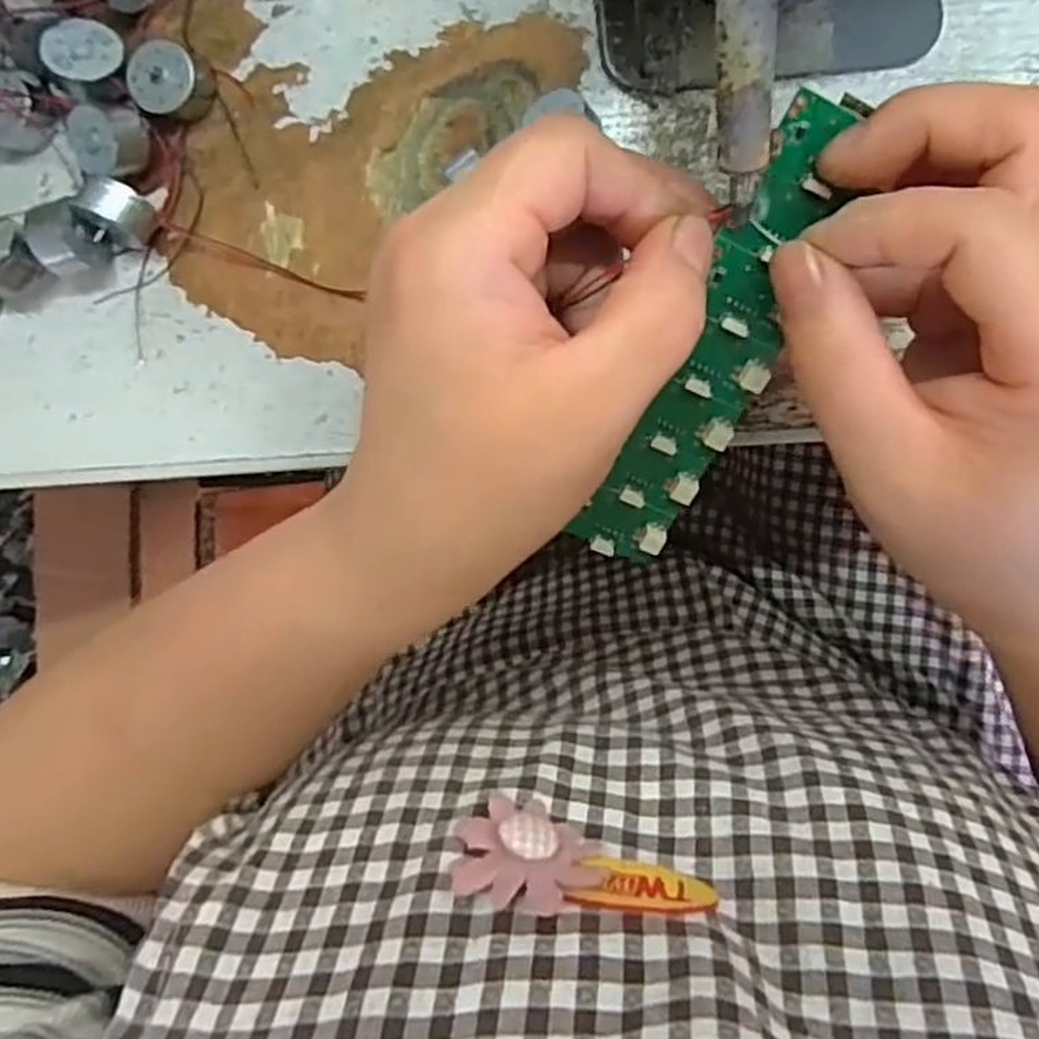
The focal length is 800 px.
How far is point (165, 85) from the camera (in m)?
0.260
